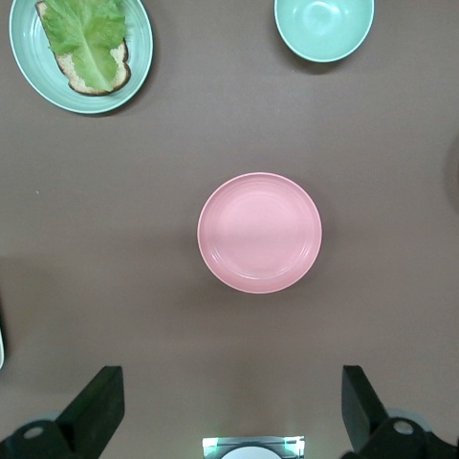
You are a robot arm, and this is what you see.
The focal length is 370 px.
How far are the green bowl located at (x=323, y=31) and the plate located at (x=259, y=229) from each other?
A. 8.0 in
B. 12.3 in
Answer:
B
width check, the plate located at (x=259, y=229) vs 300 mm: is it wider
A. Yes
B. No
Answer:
B
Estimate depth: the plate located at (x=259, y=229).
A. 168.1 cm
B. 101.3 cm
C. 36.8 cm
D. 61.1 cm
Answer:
D
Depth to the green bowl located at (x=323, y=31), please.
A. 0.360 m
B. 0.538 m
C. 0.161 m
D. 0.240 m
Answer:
B
